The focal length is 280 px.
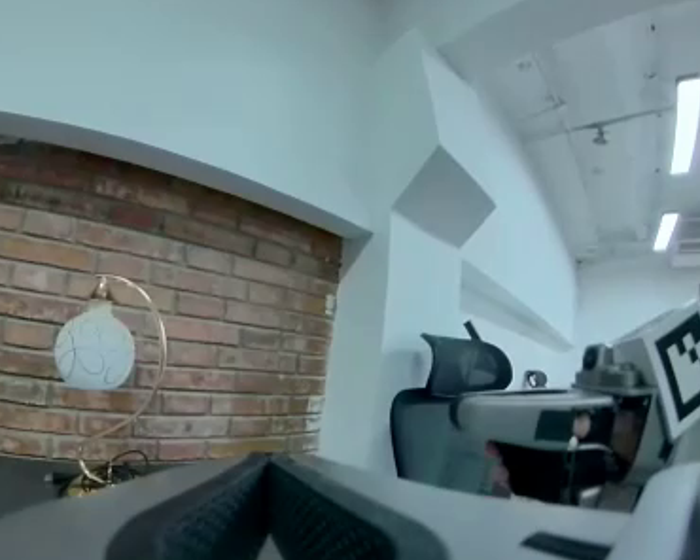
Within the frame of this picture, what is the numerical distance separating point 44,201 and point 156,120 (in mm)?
296

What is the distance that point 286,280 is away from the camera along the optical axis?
778mm

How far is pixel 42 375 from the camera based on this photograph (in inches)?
13.03

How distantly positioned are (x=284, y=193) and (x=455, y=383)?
622 mm

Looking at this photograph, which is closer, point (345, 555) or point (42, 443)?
point (345, 555)

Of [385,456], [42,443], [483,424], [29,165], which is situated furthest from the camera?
[385,456]

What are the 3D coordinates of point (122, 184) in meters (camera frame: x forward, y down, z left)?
(0.495, -0.233, 0.488)

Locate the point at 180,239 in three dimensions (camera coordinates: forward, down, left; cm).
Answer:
(58.2, -10.4, 38.3)

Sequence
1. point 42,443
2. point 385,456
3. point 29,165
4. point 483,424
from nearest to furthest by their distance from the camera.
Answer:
point 483,424 < point 42,443 < point 29,165 < point 385,456

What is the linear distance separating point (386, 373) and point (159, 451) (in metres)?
0.595

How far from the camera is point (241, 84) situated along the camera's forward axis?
1.941ft

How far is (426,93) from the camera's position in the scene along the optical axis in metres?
0.787

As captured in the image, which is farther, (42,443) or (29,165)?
(29,165)

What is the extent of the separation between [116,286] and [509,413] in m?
0.664

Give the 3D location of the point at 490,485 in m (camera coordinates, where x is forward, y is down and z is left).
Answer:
(0.694, 0.556, -0.433)

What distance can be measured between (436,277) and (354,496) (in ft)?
3.014

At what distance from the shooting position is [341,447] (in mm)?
728

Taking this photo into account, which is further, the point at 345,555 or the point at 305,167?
the point at 305,167

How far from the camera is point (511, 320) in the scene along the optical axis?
2.107 metres

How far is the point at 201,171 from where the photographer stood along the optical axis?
0.536 meters

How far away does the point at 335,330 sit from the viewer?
0.870m

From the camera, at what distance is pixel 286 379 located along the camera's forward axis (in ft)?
2.436

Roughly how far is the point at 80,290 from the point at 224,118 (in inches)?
19.18
